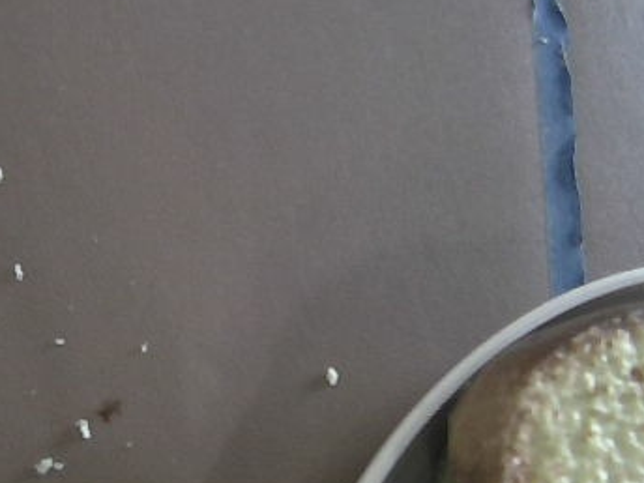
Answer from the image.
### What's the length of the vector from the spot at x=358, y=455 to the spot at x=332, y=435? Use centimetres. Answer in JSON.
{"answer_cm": 0.8}

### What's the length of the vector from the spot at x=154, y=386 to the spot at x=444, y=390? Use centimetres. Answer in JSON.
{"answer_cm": 6.2}

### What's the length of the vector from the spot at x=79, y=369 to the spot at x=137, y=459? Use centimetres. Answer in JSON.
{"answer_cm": 2.2}

